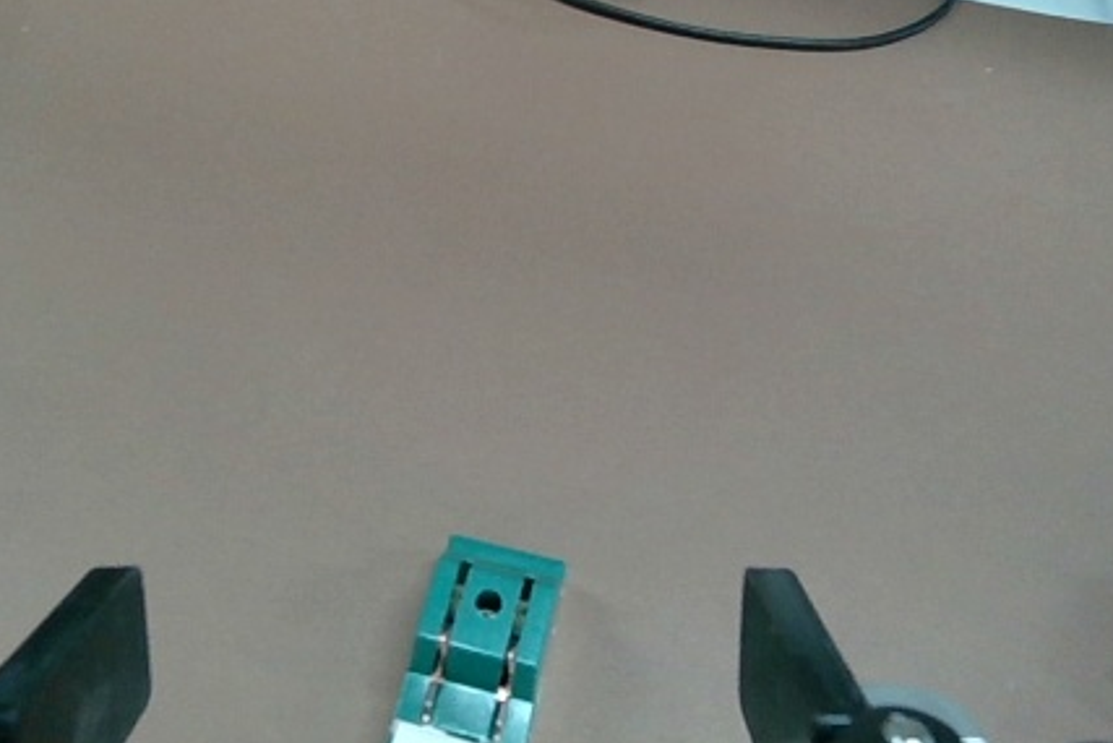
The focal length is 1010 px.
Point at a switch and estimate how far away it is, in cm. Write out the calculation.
Pixel: (473, 699)
Endpoints: (398, 700), (530, 733)
Size in the image = sqrt((530 - 398)^2 + (733 - 700)^2) = 136 px
Real size ≈ 4.3 cm
Distance = focal length * real size / size in the image = 1010 * 4.3 / 136 = 31.9 cm
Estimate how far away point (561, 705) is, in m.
0.352
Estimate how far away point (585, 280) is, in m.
0.465
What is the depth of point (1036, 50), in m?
0.574
